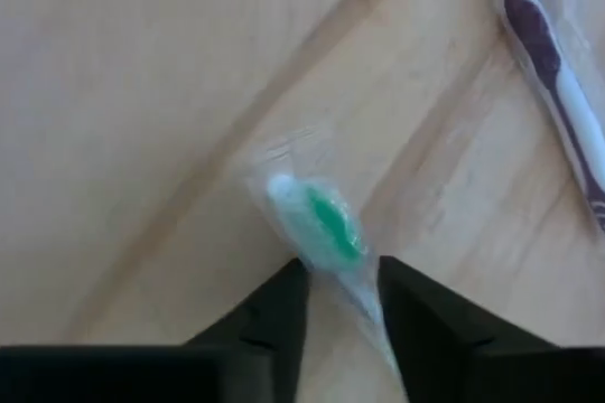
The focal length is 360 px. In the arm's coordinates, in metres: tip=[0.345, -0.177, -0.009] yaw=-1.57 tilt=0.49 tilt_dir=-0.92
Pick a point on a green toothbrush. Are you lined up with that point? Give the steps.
Green toothbrush: pixel (325, 225)
Where the gripper would land: (339, 268)
Offset right in the image ~ -0.011 m
Offset up in the image ~ 0.015 m
Image right, in the arm's axes = (cos(yaw), sin(yaw)) = (cos(-1.57), sin(-1.57)) = (0.001, -1.000)
Image up, in the arm's axes = (-sin(yaw), cos(yaw)) = (1.000, 0.001)
Move = offset right * image right + offset up * image up = -0.011 * (0.001, -1.000) + 0.015 * (1.000, 0.001) = (0.015, 0.011) m
New position = tip + move = (0.345, -0.177) + (0.015, 0.011) = (0.360, -0.166) m
Distance to move = sqrt(0.015**2 + 0.011**2) = 0.019 m
Lined up (within 0.02 m)? 0.019 < 0.02, so yes
